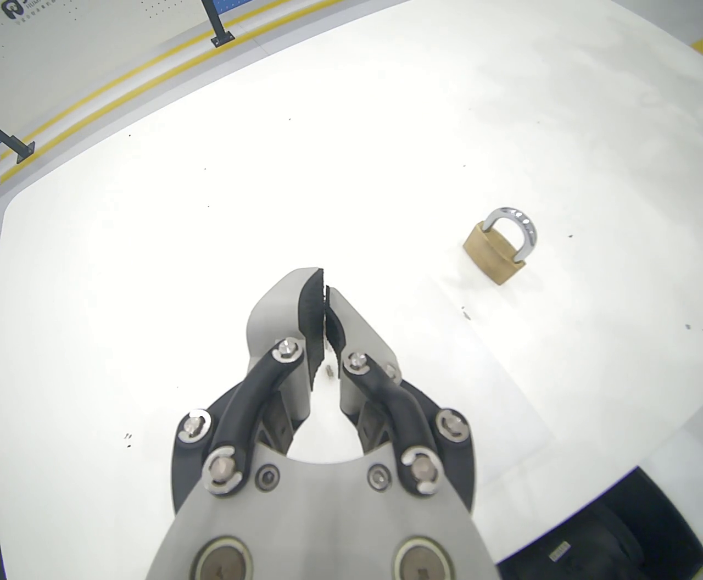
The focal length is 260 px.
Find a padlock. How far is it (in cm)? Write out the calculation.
Location: (491, 252)
Edge pixels: (485, 220), (523, 266)
Span in the image = √((523 - 485)² + (266 - 220)²) = 60 px
True span ≈ 4.2 cm
Distance from the camera = focal length × true span / span in the image = 260 × 4.2 / 60 = 18.2 cm
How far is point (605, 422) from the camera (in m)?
0.17
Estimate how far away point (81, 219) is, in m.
0.31
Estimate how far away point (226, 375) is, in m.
0.21
